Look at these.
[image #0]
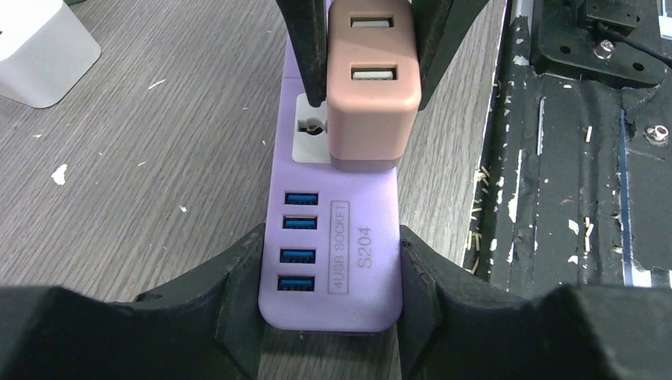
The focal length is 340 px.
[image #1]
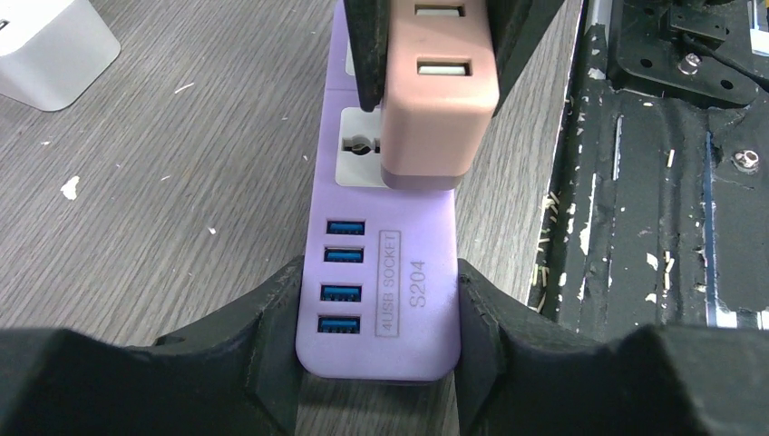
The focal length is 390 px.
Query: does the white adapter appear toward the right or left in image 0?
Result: left
